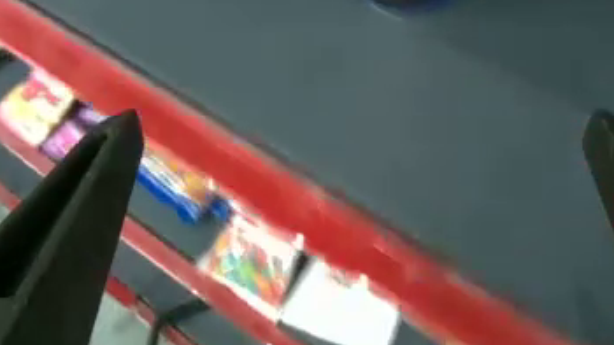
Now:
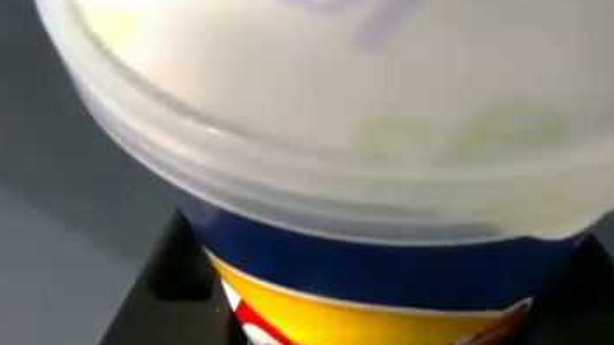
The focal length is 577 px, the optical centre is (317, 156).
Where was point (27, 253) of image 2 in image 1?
out of view
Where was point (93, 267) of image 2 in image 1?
out of view
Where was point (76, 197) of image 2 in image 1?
out of view
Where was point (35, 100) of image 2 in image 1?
out of view
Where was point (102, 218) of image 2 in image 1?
out of view
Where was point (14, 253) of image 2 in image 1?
out of view
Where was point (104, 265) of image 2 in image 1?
out of view
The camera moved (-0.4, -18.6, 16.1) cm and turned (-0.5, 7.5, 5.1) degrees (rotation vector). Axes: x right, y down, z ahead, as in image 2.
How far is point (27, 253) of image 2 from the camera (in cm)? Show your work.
Match in image 1: out of view, so can't triangulate
Depth by eye ≈ 26.1 cm
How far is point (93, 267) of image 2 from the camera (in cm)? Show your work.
Match in image 1: out of view, so can't triangulate
Depth by eye ≈ 25.8 cm
